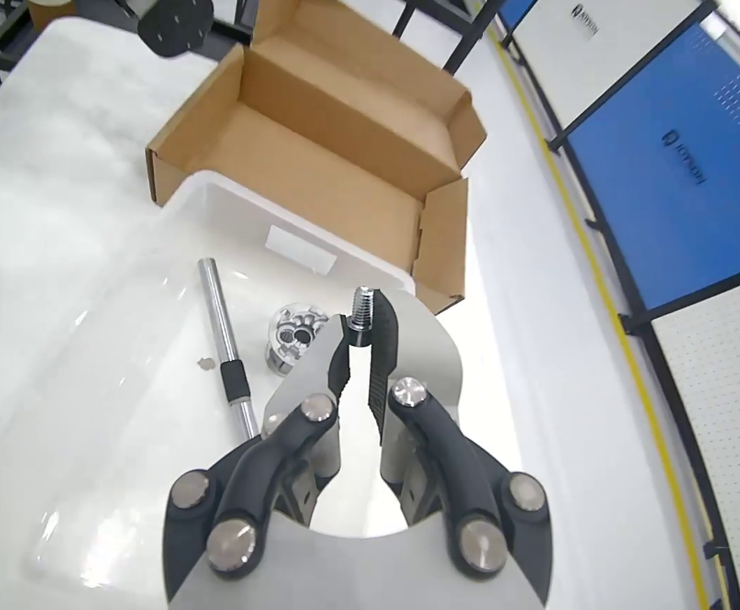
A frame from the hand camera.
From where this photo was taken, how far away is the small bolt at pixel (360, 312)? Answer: 11.8 centimetres
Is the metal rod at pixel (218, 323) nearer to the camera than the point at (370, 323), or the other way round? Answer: the point at (370, 323)
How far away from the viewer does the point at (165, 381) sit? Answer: 26.2 centimetres
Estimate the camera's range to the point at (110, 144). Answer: 31.7 centimetres
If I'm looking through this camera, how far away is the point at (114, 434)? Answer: 23.6 centimetres
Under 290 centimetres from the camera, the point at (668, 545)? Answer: yep
